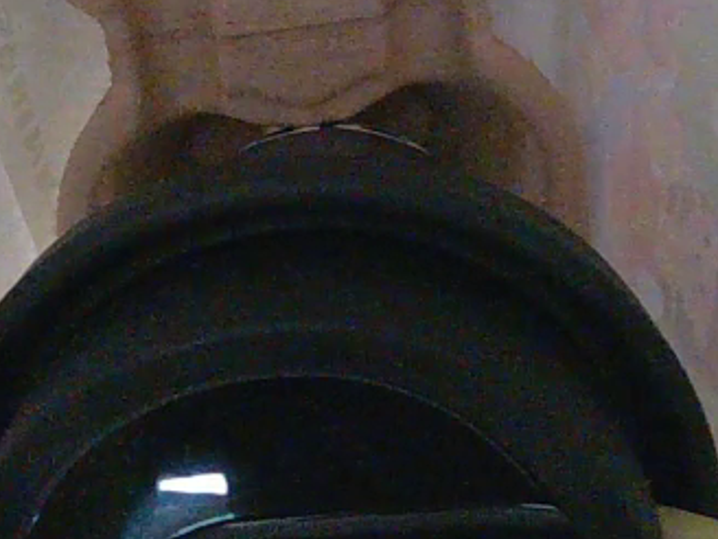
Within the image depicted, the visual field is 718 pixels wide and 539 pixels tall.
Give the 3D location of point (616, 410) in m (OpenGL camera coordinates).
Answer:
(0.026, -0.014, -0.088)

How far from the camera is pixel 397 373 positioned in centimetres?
7.0

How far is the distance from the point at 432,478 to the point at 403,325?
0.52 inches

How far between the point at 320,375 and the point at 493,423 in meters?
0.014

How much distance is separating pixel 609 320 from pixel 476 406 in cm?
2.2

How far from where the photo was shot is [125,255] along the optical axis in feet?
0.267

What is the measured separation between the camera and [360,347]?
0.069 metres

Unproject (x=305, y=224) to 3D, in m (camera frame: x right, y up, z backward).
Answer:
(-0.005, 0.004, -0.080)

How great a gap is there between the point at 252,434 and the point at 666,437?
44 millimetres

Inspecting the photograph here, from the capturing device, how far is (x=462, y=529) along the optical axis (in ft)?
0.239

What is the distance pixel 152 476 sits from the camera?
7.3 cm

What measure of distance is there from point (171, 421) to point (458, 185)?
0.034 metres

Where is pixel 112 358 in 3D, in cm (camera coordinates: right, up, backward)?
(-2.1, -0.7, -7.2)

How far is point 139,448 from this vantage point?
7.3 cm

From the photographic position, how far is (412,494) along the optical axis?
7.3 centimetres

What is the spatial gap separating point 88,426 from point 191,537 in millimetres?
13

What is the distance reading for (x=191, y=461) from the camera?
0.073 m

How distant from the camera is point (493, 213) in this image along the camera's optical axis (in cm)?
8.1
